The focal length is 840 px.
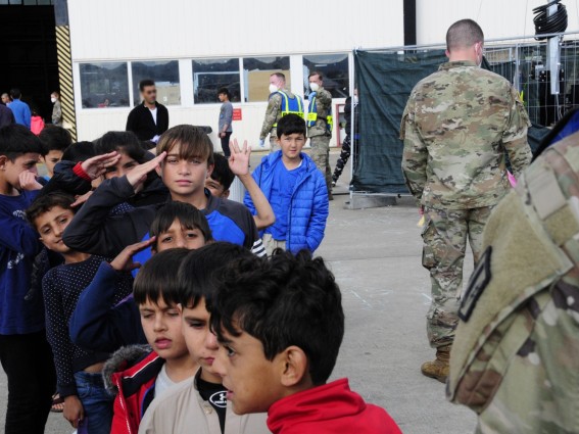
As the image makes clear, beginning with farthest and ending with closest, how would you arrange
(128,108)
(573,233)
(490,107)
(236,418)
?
(128,108) > (490,107) > (236,418) > (573,233)

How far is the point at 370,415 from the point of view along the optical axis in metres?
1.91

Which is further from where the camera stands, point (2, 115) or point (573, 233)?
point (2, 115)

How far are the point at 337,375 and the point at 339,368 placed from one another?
129 mm

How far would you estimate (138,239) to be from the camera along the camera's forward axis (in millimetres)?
3556

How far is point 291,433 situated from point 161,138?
84.0 inches

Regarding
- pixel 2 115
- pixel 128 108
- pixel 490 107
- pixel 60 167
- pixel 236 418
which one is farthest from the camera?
pixel 128 108

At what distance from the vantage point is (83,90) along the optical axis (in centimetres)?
2226

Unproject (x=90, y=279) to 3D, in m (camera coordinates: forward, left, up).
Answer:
(3.67, 0.87, -0.27)

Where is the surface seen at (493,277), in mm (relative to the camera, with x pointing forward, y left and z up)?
(1255, -305, -90)

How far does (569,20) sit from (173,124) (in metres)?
10.8

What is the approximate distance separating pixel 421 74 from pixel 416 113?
19.2 feet

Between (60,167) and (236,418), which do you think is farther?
(60,167)

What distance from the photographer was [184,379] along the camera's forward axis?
278 centimetres

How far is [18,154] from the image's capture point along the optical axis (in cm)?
410

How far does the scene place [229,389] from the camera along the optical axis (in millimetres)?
2019

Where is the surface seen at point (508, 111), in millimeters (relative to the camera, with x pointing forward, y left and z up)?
(4920, -1278, 615)

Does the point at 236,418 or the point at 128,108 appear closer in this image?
the point at 236,418

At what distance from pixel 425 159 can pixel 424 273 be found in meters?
2.89

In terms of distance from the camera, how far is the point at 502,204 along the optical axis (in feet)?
4.27

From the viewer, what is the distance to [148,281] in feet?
9.11

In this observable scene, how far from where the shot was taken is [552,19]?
38.0ft

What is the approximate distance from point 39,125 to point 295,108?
10374 mm
